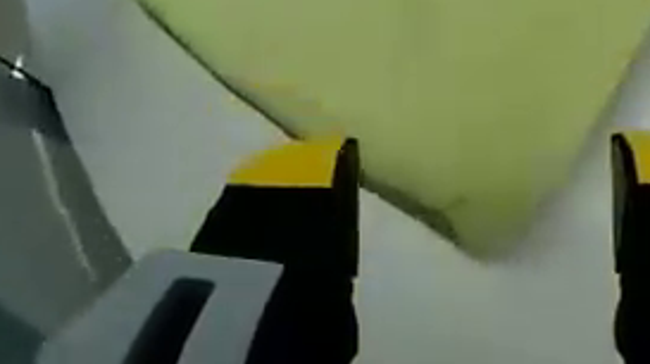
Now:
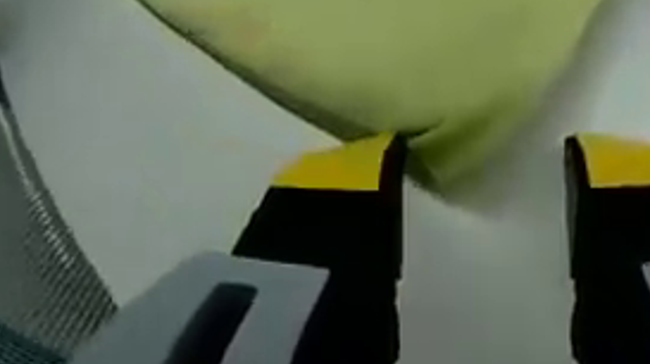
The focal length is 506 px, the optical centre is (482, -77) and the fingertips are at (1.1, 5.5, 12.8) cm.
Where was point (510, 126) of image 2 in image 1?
[539, 195]
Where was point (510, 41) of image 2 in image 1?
[535, 120]
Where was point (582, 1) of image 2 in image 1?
[602, 82]
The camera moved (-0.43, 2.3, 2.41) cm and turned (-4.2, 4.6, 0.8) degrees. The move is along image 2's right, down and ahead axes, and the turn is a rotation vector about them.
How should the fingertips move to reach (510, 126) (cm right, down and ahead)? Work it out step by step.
Same point in image 1: (539, 195)
Lens distortion: too large to triangulate
Estimated depth: about 12.7 cm
Right of the camera: about 0.7 cm
Down from the camera: about 5.4 cm
Offset = (right, down, depth) - fingertips = (0.7, 5.4, 12.7) - (1.1, 5.5, 12.8) = (-0.4, -0.1, -0.1) cm
Between the fingers? yes
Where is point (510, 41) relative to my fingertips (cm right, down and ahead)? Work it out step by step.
Same point in image 1: (535, 120)
Lens distortion: too large to triangulate
Estimated depth: about 14.3 cm
Right of the camera = (x - centre x) * depth / focal length = (510 - 482) * 14.3 / 506 = 0.8 cm
Down from the camera = (y - centre y) * depth / focal length = (41 - (-77)) * 14.3 / 506 = 3.3 cm
Offset = (right, down, depth) - fingertips = (0.8, 3.3, 14.3) - (1.1, 5.5, 12.8) = (-0.3, -2.2, 1.5) cm
Between the fingers? no
